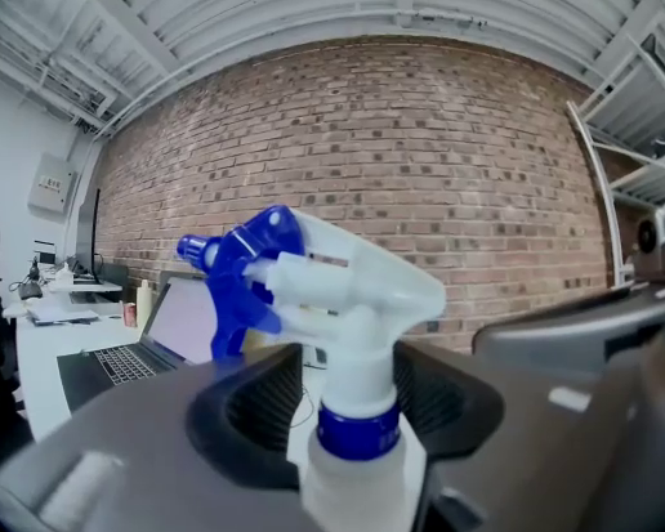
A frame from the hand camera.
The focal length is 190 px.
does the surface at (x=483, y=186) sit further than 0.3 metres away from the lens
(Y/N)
Y.
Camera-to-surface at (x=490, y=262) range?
~0.574 metres.
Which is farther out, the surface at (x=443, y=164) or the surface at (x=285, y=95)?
The surface at (x=285, y=95).
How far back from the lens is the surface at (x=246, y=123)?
~0.798 metres.
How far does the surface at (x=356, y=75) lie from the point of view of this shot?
~0.704 metres.
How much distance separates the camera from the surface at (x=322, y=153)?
~0.709 metres.
